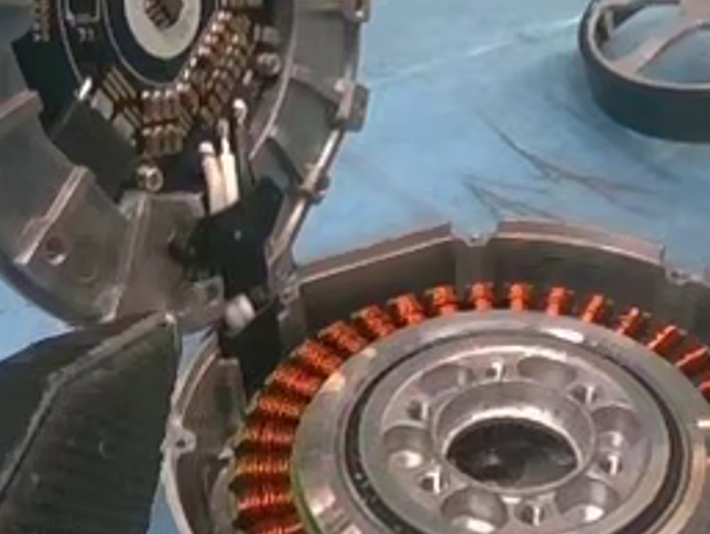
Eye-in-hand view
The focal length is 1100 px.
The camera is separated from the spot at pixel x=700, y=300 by 16.7 centimetres.
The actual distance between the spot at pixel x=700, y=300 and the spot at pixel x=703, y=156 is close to 9.7 centimetres.
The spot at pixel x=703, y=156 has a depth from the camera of 25.5 centimetres.
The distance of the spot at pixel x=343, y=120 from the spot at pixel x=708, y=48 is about 15.8 centimetres.
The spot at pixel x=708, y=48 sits 29.6 centimetres from the camera.
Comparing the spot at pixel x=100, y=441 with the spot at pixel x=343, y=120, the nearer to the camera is the spot at pixel x=100, y=441.
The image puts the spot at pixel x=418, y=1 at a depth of 33.6 centimetres.
